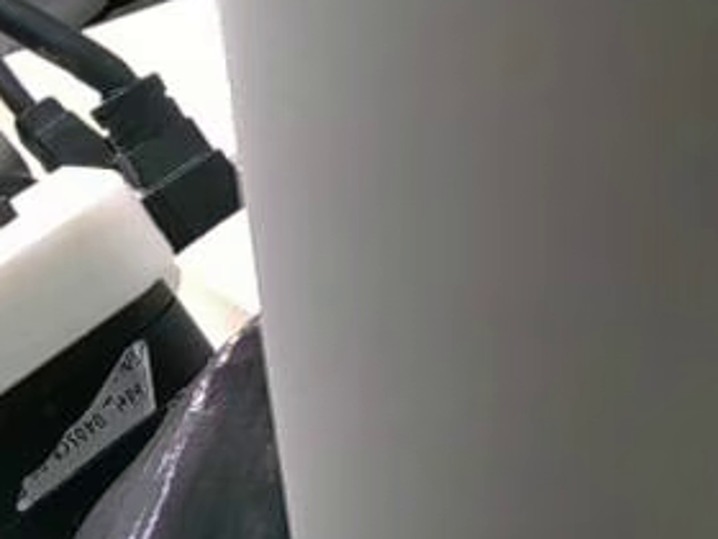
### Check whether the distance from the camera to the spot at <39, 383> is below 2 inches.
No.

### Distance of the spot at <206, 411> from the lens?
2.7 inches.

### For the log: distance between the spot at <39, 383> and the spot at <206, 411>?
2.8 inches.

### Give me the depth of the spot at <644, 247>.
1.9 inches.

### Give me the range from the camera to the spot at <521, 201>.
2.0 inches.

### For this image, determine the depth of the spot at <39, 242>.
5.0 inches.

